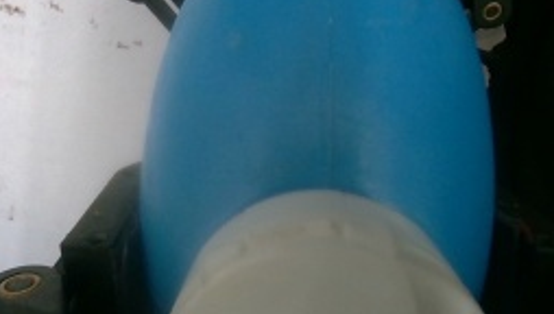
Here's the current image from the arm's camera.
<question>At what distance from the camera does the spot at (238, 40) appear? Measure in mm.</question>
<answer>around 75 mm</answer>
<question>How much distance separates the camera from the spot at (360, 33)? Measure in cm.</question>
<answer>around 7 cm</answer>
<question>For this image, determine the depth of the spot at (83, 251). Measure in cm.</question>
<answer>around 7 cm</answer>
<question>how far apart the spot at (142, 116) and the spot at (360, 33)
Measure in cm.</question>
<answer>around 24 cm</answer>
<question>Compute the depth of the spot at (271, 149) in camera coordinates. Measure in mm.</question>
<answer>around 70 mm</answer>
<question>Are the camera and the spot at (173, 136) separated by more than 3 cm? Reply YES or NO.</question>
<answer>YES</answer>
